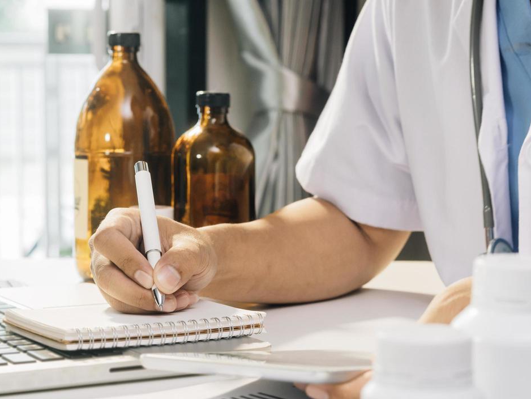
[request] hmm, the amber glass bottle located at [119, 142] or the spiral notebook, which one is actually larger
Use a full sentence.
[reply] Looking at the amber glass bottle located at [119, 142] and the spiral notebook, the one that is larger in reality is the amber glass bottle.
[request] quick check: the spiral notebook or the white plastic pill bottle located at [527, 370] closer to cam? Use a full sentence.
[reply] From the camera's viewpoint, the closer of the spiral notebook and the white plastic pill bottle located at [527, 370] is the white plastic pill bottle.
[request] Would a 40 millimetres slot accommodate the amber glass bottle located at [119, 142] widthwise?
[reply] no
